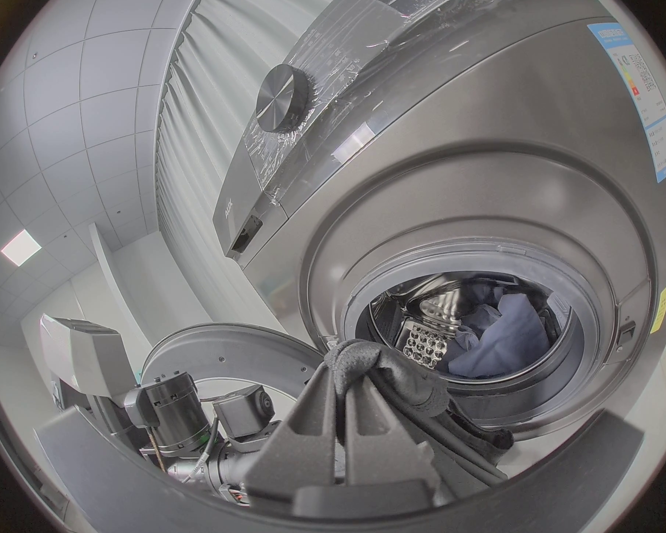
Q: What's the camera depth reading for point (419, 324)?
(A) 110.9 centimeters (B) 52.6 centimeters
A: (B) 52.6 centimeters
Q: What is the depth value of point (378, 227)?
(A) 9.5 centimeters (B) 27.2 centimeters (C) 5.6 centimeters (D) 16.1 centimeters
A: (D) 16.1 centimeters
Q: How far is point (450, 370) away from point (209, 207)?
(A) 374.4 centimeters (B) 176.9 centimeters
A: (B) 176.9 centimeters
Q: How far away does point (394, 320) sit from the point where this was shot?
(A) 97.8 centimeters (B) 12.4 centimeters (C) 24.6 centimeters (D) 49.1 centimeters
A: (D) 49.1 centimeters
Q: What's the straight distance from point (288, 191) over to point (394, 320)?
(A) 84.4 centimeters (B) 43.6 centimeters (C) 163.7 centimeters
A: (B) 43.6 centimeters
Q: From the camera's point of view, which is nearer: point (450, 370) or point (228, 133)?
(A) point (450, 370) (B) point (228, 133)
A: (A) point (450, 370)
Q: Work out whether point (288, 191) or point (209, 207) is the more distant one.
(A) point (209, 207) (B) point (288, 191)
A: (A) point (209, 207)
